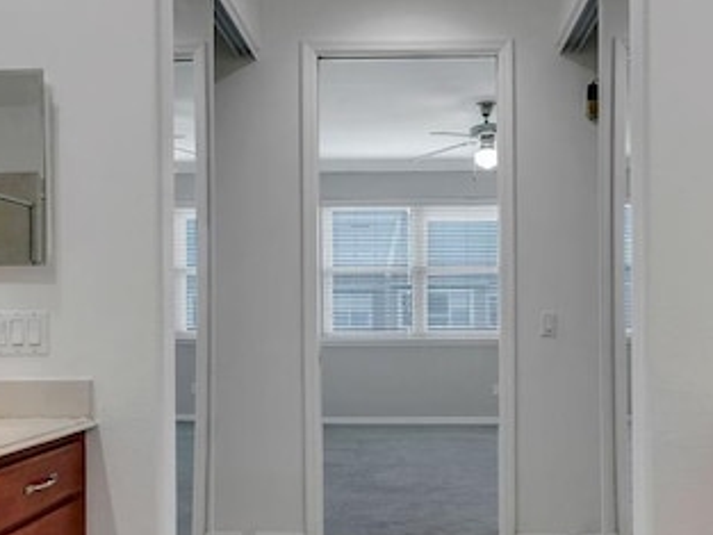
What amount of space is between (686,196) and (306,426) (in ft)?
7.05

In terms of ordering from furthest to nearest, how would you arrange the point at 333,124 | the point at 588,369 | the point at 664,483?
1. the point at 333,124
2. the point at 588,369
3. the point at 664,483

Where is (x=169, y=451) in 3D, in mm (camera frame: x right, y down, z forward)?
(-494, 494, 2033)

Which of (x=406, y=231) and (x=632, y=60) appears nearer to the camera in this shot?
(x=632, y=60)

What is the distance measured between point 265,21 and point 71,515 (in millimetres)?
2485

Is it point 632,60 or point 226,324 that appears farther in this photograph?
point 226,324

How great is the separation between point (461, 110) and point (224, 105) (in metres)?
2.74

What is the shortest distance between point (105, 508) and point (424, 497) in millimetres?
2945

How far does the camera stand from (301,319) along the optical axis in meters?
3.55

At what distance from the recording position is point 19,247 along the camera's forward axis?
2.02m

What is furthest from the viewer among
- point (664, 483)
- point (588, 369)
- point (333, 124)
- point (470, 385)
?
point (470, 385)

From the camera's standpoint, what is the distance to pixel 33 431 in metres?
1.78

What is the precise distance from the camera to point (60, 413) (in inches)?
77.7

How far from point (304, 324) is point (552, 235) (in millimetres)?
1220

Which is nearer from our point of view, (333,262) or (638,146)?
(638,146)

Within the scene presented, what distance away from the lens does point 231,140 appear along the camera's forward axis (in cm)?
365

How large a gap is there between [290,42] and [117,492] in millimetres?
2347

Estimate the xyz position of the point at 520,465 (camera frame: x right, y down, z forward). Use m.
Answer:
(0.76, 0.92, 3.42)

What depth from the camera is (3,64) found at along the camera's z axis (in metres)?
2.09

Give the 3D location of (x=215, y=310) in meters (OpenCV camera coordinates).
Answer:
(-0.62, 0.20, 3.42)

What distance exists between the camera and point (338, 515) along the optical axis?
420 cm

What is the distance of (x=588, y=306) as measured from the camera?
3.42 meters

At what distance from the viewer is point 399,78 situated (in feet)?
17.0
